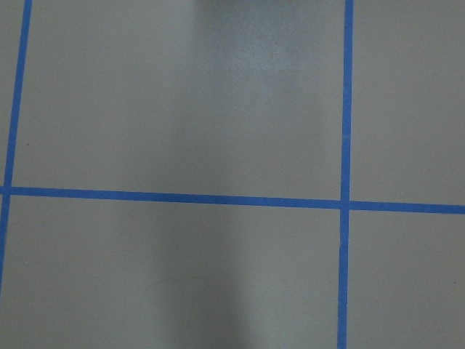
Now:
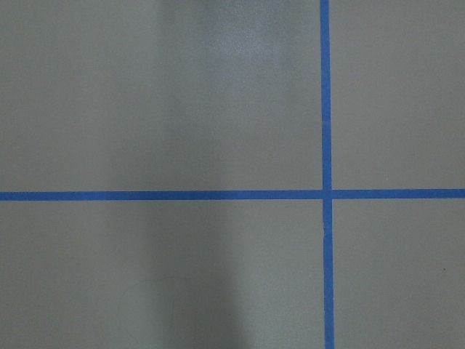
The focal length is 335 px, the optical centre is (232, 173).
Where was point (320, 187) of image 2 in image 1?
[338, 198]
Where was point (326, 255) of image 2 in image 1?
[341, 263]
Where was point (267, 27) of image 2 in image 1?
[294, 44]
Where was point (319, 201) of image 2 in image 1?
[336, 211]
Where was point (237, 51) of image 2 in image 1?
[265, 65]
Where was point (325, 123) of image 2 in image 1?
[345, 137]
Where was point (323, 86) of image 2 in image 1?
[344, 102]
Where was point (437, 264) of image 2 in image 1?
[448, 277]
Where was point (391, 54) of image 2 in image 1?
[410, 76]
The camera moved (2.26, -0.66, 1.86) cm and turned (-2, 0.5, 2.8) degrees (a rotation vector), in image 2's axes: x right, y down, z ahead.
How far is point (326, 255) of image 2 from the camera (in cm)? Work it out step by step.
Same point in image 1: (341, 263)
Lens distortion: small
With the camera's turn undone = (341, 263) rotated by (2, -0.5, -2.8) degrees = (341, 245)
Parallax in x = 341 - 326 = 15 px
Pixels from centre = 341 - 232 = 109 px
Depth = (focal length × move right - pixels from centre × move ahead) / parallax = (335 × 2.26 - 109 × 1.86) / 15 = (757.1 - 202.74) / 15 = 554.36 / 15 = 37.0 cm
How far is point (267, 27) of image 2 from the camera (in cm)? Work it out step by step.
Same point in image 1: (294, 44)
Lens distortion: small
With the camera's turn undone = (294, 44) rotated by (2, -0.5, -2.8) degrees = (285, 28)
Parallax in x = 285 - 267 = 18 px
Pixels from centre = 285 - 232 = 53 px
Depth = (focal length × move right - pixels from centre × move ahead) / parallax = (335 × 2.26 - 53 × 1.86) / 18 = (757.1 - 98.58) / 18 = 658.52 / 18 = 36.6 cm
